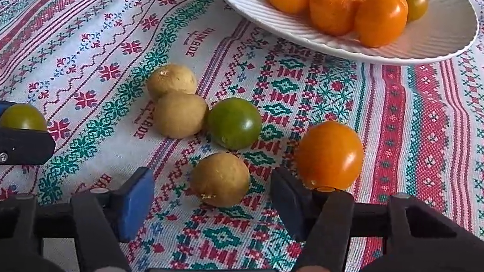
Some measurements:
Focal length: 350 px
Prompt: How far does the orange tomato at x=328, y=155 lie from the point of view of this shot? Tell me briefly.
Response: The distance between the lens and the orange tomato at x=328, y=155 is 0.147 m.

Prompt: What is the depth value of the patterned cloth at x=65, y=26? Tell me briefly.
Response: From the lens, the patterned cloth at x=65, y=26 is about 0.264 m away.

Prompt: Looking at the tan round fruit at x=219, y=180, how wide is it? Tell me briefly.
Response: The estimated width of the tan round fruit at x=219, y=180 is 0.026 m.

